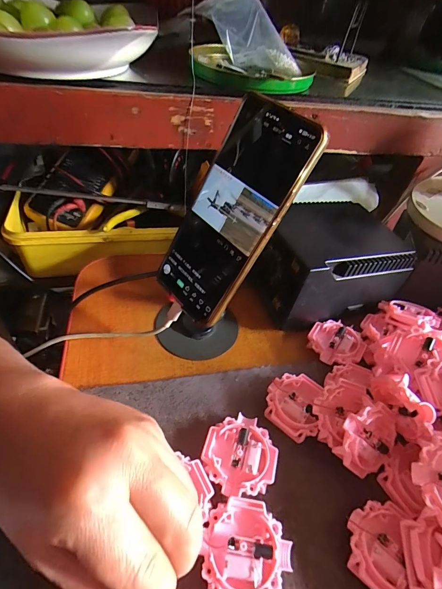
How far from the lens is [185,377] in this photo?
0.288m

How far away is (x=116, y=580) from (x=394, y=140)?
1.478 ft

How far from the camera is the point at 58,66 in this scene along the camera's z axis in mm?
250

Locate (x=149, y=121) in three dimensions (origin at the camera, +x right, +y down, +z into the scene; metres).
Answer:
(-0.067, -0.161, 0.302)

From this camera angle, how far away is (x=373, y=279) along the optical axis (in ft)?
1.063

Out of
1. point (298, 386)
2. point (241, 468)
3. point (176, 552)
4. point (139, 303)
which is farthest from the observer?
point (139, 303)

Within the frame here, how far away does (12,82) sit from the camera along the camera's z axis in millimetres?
264

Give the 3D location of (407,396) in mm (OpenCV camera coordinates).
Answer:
(131, 72, 231)

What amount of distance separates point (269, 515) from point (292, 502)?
0.026m

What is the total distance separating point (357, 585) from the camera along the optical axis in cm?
20.3

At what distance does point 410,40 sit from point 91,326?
72.5cm

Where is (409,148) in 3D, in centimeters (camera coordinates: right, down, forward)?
(22.4, -17.4, 38.9)

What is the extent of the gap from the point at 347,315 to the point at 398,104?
23.5 cm

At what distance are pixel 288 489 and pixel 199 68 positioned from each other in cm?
36.9

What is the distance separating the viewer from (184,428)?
0.834 ft

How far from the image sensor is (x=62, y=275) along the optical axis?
43.9cm

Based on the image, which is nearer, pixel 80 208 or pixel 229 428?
pixel 229 428

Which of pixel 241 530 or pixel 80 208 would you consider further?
pixel 80 208

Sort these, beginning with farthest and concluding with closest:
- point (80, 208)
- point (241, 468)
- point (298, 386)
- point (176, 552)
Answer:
point (80, 208) → point (298, 386) → point (241, 468) → point (176, 552)

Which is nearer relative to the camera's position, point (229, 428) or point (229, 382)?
point (229, 428)

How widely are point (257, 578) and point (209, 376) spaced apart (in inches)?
5.52

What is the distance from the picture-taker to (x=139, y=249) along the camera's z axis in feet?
1.409

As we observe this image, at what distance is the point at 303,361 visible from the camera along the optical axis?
31.6 centimetres
